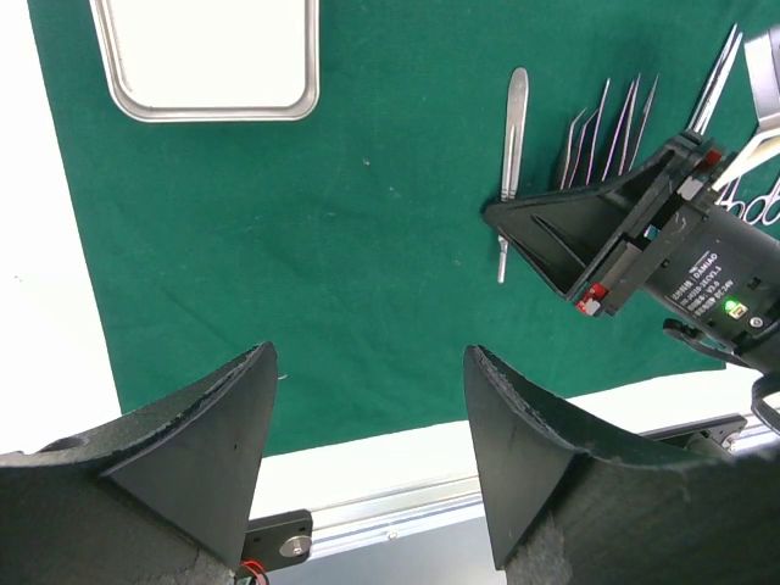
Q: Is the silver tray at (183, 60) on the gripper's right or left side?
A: Relative to the end effector, the silver tray at (183, 60) falls on the left.
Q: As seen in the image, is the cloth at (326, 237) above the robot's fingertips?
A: Yes.
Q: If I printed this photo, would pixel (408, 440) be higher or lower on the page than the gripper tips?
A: In the photo, pixel (408, 440) appears lower than the gripper tips.
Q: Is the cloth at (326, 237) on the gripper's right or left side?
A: Relative to the end effector, the cloth at (326, 237) falls on the left.
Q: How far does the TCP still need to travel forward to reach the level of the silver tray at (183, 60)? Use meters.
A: The fingertips would draw even with the silver tray at (183, 60) after a forward move of 0.143m.
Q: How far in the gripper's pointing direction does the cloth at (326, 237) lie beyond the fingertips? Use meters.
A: Counting only the direction the gripper points, the cloth at (326, 237) is ahead of the jaw tips by 0.132m.
